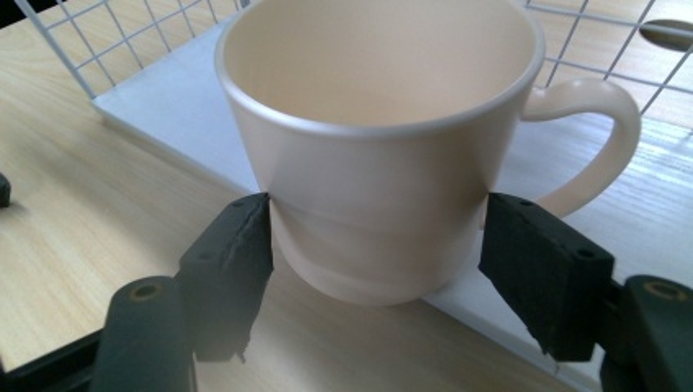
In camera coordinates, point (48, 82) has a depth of 289 mm.
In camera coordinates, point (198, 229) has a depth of 188 mm.
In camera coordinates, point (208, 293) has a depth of 66 mm.
